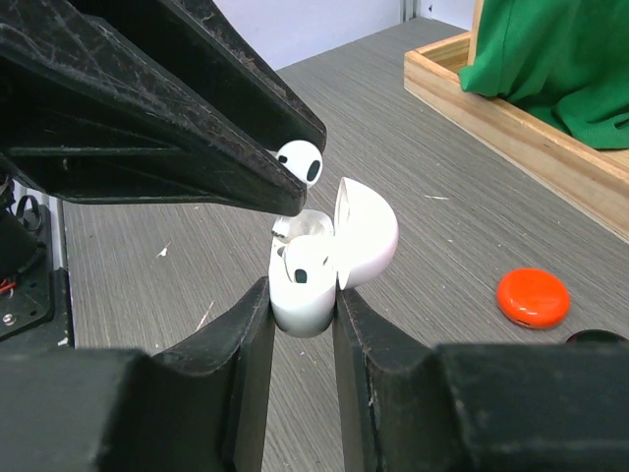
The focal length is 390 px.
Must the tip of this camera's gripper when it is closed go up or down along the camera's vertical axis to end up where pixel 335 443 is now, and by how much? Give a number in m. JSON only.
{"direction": "down", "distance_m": 0.118}

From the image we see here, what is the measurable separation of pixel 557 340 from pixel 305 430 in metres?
0.194

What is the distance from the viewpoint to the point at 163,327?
34.1cm

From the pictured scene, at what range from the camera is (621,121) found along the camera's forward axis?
1.322 feet

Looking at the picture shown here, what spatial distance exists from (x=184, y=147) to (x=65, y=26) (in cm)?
3.3

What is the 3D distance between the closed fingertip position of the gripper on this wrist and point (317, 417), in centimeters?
16.0

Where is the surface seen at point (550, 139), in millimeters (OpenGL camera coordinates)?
(226, 95, -358)

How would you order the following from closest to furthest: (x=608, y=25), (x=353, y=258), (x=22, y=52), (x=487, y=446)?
1. (x=487, y=446)
2. (x=22, y=52)
3. (x=353, y=258)
4. (x=608, y=25)

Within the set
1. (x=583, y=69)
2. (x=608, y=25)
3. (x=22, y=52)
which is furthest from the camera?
(x=583, y=69)

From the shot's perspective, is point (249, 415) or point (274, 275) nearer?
point (249, 415)

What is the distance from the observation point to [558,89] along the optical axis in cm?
42.5

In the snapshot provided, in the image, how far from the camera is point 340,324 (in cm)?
10.1

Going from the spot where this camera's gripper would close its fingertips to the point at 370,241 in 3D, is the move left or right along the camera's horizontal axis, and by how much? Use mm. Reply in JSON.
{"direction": "right", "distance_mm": 19}

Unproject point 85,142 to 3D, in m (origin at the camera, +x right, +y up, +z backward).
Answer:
(-0.058, 0.026, -0.099)

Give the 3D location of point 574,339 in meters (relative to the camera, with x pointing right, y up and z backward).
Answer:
(0.183, -0.068, -0.263)

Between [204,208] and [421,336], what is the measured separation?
10.96 inches

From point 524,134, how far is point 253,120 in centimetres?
36.0

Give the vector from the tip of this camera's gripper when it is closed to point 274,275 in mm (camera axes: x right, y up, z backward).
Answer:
(-8, 7, 34)

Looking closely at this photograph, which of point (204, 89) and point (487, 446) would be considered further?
point (204, 89)

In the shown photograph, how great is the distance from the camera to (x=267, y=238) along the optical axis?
0.397 metres

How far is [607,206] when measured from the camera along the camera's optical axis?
0.329 m

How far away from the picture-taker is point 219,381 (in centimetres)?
6.0

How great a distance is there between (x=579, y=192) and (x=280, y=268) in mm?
351

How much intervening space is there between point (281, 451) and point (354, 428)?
0.705 feet

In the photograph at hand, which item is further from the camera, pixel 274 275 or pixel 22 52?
pixel 274 275

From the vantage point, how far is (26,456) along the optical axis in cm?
2.9

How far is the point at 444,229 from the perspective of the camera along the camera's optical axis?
369mm
